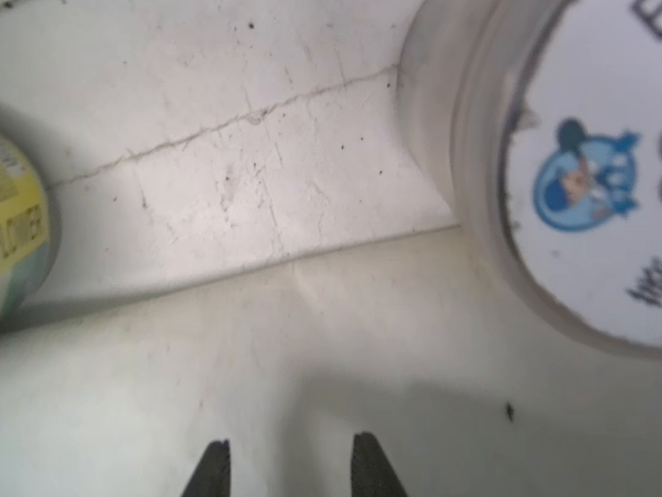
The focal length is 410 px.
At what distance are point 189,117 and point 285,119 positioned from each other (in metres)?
0.030

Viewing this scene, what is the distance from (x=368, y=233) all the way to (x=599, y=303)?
7.9 centimetres

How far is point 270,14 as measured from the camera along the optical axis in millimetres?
118

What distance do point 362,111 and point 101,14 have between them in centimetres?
8.3

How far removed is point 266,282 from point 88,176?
0.224ft

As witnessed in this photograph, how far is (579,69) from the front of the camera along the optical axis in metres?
0.061

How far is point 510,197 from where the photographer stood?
68mm

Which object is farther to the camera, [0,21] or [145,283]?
[145,283]

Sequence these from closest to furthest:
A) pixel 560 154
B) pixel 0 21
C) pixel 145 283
pixel 560 154
pixel 0 21
pixel 145 283

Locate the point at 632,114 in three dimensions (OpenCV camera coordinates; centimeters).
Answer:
(4.1, -1.8, 6.4)

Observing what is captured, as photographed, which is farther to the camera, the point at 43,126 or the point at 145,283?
the point at 145,283

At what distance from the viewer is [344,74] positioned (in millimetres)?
127

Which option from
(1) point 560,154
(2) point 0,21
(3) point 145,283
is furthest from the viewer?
(3) point 145,283

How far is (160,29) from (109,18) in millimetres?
15

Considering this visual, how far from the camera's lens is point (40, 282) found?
13.0 cm

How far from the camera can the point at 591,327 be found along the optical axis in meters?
0.076

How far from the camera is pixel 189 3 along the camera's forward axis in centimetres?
11.4

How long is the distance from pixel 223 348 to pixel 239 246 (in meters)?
0.033

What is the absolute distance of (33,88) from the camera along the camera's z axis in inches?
4.51

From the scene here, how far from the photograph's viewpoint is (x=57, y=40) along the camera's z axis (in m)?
0.111

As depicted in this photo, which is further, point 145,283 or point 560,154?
point 145,283

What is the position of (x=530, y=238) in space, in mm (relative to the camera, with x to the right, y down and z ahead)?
(31, -2, 70)

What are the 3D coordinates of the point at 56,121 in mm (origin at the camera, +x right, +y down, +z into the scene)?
(-88, -38, 119)
